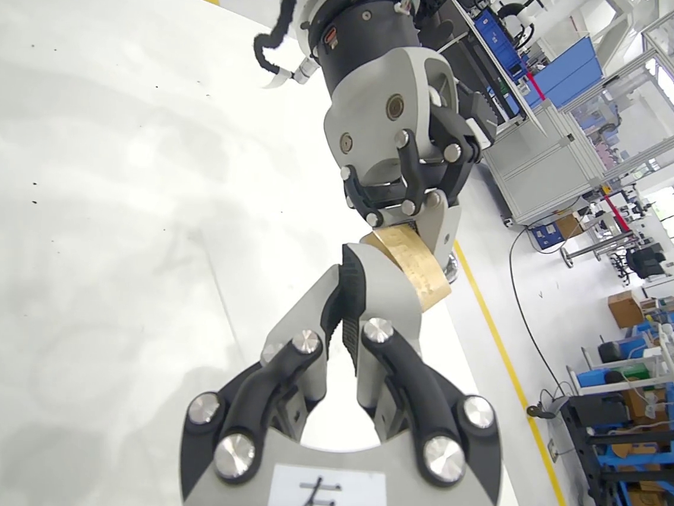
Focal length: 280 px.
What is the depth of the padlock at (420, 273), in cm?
15.5
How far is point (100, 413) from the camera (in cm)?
20.6
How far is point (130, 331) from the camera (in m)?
0.24
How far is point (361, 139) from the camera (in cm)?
16.5
